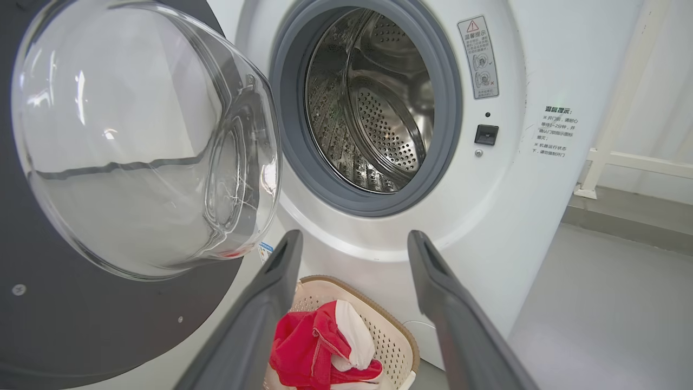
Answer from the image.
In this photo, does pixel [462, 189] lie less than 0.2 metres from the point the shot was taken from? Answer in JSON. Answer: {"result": false}
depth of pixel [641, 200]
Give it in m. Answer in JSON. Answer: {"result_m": 0.886}
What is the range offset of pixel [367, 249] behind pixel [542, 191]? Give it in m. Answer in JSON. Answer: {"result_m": 0.208}
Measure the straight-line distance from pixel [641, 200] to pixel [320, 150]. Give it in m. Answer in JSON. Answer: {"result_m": 1.156}
